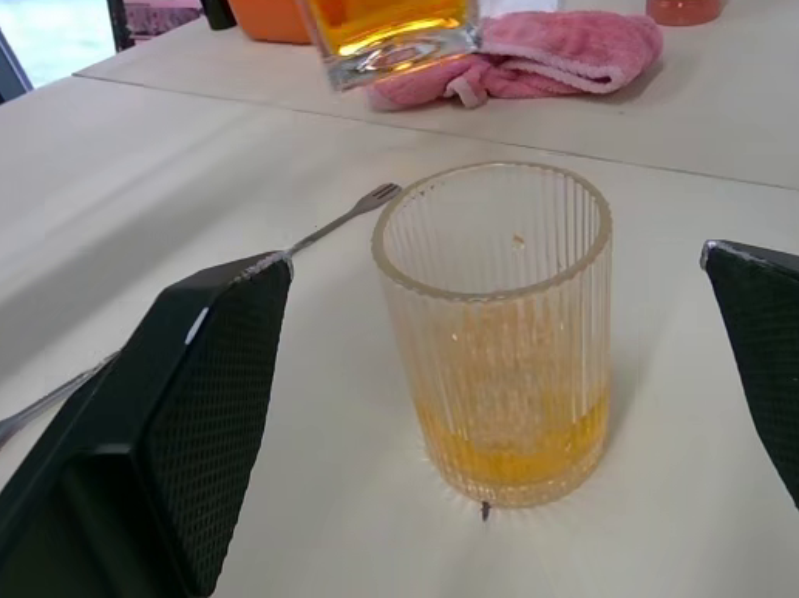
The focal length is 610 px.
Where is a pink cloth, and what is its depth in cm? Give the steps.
Position in the image: (538, 56)
Endpoints: (510, 13), (519, 98)
Apparent span = √((519 - 510)² + (98 - 13)²) = 85 px
Actual span ≈ 6.6 cm
Distance = focal length × actual span / apparent span = 610 × 6.6 / 85 = 47.4 cm
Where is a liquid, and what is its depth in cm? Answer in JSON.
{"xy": [703, 6], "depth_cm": 51.6}
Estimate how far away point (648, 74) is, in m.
0.456
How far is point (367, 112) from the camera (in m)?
0.486
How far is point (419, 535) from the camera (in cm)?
20.0
